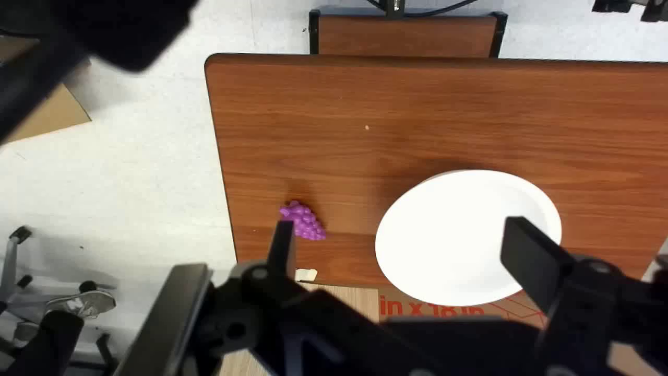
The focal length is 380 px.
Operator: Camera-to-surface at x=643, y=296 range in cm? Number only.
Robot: 11.1
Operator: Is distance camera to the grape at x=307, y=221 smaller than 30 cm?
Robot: no
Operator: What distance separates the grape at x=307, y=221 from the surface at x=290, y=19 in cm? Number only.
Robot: 78.2
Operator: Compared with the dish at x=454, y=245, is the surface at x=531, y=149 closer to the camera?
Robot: yes
